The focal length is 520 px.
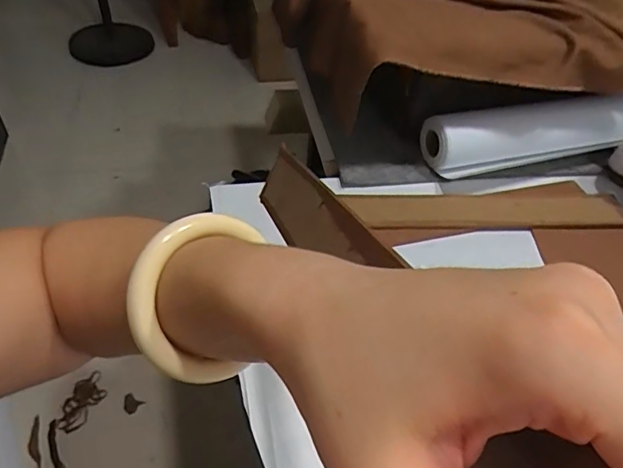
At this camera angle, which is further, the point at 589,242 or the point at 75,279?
the point at 589,242

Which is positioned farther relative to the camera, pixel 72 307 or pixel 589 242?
pixel 589 242

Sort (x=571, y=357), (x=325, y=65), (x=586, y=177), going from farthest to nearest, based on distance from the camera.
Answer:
(x=586, y=177)
(x=325, y=65)
(x=571, y=357)

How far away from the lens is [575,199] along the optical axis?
2.191 ft

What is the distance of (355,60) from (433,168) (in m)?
0.176

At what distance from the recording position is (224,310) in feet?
0.621

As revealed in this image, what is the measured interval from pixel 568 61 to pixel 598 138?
18.0 cm

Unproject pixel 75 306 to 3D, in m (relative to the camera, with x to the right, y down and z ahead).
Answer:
(-0.124, 0.038, 0.273)

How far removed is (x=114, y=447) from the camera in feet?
3.727

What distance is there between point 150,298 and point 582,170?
0.674 meters

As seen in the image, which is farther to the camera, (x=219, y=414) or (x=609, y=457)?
(x=219, y=414)

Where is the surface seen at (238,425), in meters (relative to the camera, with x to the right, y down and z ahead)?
(-0.168, 0.440, 1.183)

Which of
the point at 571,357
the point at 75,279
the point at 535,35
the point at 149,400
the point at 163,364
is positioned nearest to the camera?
the point at 571,357

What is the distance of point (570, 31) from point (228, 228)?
518 mm

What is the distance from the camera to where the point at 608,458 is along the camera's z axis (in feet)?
0.361

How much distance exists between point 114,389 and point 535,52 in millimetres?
1075

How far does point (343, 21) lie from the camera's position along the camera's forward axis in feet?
1.864

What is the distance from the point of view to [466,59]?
53.9 cm

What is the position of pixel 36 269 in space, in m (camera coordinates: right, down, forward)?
(-0.151, 0.019, 0.284)

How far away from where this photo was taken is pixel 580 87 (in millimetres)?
600

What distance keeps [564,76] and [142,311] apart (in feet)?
1.802

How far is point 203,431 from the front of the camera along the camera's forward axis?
1.172 meters

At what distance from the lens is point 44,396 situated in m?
1.153
